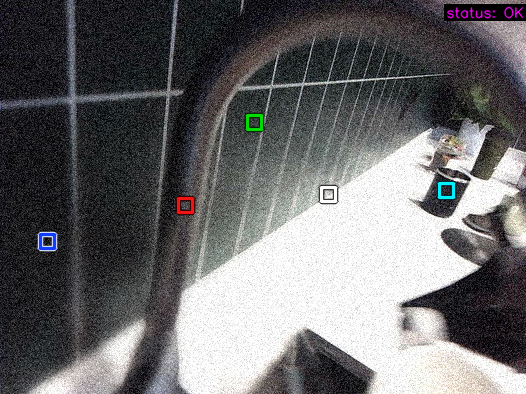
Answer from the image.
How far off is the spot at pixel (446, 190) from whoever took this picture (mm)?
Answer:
916 millimeters
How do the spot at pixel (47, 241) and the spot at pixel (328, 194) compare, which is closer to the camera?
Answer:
The spot at pixel (47, 241)
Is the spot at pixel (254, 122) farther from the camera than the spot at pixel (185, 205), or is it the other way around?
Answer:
The spot at pixel (254, 122)
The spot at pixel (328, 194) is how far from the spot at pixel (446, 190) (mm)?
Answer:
329 millimeters
